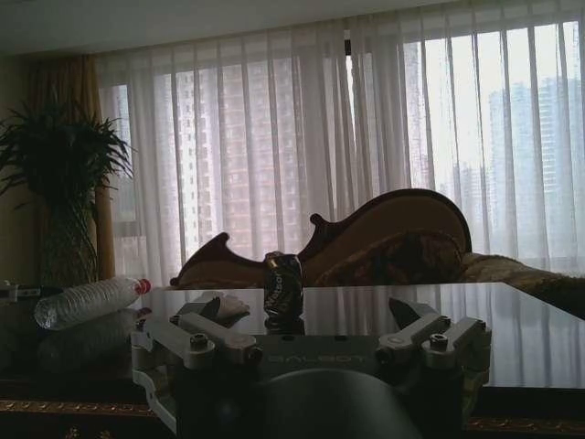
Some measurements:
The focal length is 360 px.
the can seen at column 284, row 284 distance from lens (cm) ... 53.2
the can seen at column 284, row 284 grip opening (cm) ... 6.0
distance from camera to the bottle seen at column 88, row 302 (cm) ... 58.0
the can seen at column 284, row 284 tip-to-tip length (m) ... 0.095
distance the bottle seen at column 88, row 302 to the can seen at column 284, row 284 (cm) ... 32.8
